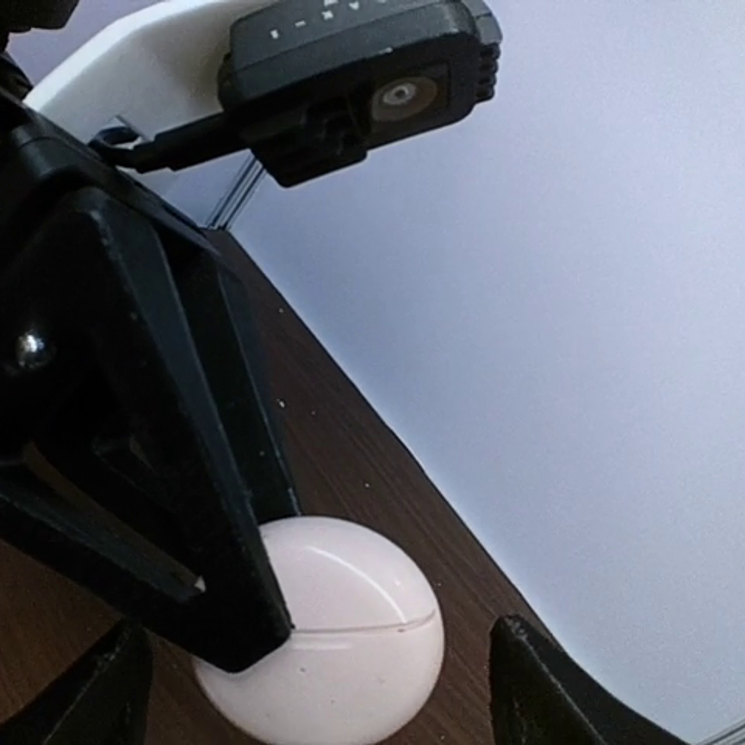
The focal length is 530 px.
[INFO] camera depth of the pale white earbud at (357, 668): 8 cm
